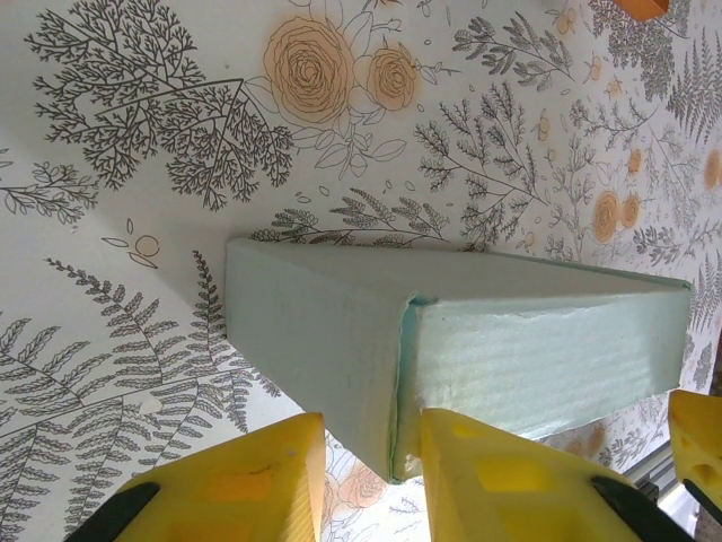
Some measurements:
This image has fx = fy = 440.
camera range to pixel (111,420) ... 15.1 cm.
greater camera distance (pixel (420,294), pixel (179,326)) ... Pixel (179,326).
spatial distance pixel (402,407) to pixel (111,420) ... 11.5 cm.
camera depth of pixel (29,167) ... 12.7 cm.
3D dist pixel (420,294) to pixel (179,326) ... 10.4 cm.
pixel (298,193) range from camera ... 17.8 cm.
